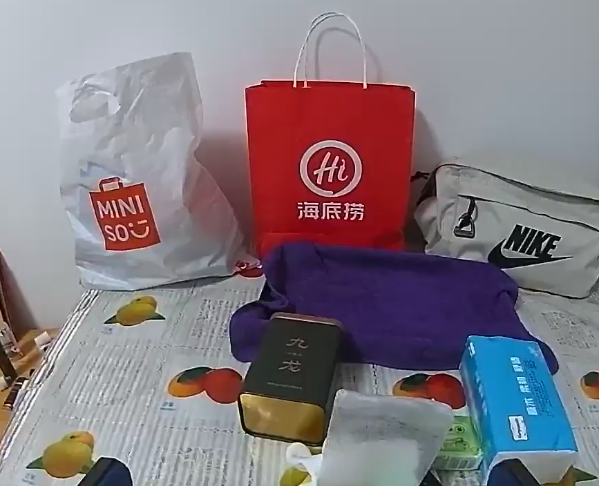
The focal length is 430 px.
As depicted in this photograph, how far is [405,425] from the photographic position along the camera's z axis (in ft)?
0.89

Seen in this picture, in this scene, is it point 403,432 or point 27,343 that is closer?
point 403,432

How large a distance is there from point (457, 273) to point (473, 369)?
0.24 metres

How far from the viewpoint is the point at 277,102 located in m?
0.56

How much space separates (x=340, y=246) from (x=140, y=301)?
0.31 m

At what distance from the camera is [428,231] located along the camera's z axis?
0.68m

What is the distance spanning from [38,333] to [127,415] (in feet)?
1.84

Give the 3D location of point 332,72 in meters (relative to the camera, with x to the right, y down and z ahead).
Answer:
(0.051, -0.282, 0.657)

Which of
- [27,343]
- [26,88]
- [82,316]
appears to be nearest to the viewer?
[82,316]

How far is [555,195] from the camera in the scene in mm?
597

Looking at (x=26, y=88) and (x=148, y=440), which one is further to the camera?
(x=26, y=88)

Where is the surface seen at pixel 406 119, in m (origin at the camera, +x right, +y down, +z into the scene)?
(0.144, -0.177, 0.560)

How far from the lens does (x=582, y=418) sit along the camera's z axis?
37.8 cm

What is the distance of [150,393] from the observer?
426 mm

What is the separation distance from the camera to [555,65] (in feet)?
2.10

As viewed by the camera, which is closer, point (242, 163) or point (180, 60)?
point (180, 60)

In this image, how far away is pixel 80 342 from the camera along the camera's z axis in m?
0.50

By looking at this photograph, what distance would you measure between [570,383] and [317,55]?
1.965 ft

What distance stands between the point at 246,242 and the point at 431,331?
32.9cm

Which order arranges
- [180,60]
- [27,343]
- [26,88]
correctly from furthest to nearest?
[27,343] → [26,88] → [180,60]

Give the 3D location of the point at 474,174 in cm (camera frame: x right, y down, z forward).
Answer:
(26.8, -11.7, 62.1)

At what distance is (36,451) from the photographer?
34.0 centimetres

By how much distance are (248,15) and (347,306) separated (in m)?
0.48
